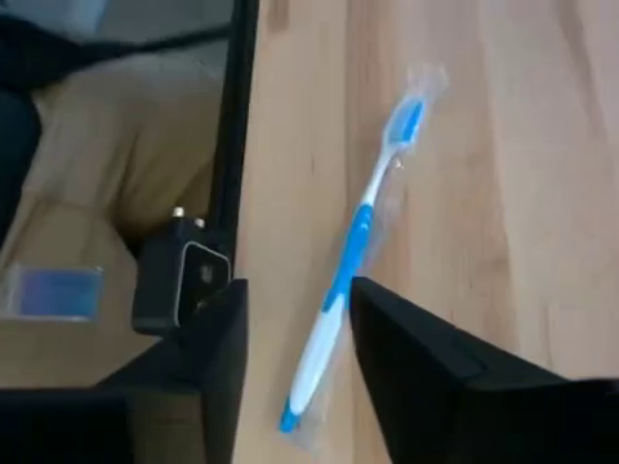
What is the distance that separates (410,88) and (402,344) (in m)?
0.196

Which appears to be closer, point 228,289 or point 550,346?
point 228,289

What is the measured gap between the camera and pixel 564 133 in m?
0.213

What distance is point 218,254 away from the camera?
21.2 cm

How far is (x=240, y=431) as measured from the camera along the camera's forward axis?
208mm

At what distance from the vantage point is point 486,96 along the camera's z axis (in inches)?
9.02

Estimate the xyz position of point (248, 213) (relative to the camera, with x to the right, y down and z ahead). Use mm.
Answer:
(-37, -11, 245)

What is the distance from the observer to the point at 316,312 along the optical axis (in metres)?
0.217

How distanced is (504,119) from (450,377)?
19.3 centimetres

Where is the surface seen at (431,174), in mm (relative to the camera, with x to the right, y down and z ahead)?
(62, -30, 222)

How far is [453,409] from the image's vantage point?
0.064m

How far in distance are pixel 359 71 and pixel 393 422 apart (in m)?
0.217

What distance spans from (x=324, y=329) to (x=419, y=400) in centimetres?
13.7

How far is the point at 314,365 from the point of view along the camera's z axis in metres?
0.205

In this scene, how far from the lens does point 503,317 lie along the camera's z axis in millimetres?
195

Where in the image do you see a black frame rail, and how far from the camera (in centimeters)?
(237, 154), 26.0 centimeters

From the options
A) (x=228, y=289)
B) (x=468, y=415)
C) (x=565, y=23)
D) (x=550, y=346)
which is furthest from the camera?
(x=565, y=23)
